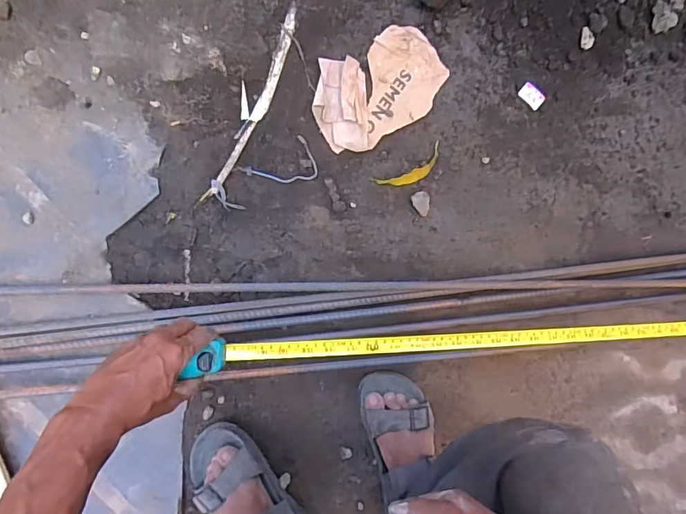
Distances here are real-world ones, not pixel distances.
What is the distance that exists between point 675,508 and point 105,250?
1.08 metres

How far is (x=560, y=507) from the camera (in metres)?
0.35

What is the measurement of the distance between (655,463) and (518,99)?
2.285 feet

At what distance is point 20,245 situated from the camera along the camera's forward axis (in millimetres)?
669

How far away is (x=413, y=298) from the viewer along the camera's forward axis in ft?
2.45

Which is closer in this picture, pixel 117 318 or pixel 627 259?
pixel 117 318

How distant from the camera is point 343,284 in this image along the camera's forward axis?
0.75 meters

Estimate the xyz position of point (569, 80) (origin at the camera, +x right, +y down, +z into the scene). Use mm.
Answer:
(390, -304, 784)

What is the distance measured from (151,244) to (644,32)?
90.8 centimetres

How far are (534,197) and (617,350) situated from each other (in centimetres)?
30.9

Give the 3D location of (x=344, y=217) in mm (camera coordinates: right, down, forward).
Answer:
(3, -64, 744)

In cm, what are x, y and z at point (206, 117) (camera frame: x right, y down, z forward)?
(-20.4, -20.8, 68.0)

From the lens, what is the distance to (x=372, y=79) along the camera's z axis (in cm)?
72.9

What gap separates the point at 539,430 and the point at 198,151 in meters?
0.58

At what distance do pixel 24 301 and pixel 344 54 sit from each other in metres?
0.61

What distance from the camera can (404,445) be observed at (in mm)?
725

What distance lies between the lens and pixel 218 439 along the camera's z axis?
0.70 metres

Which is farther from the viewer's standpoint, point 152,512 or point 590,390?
point 590,390

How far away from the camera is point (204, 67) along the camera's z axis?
65.3 centimetres

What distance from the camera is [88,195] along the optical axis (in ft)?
2.21
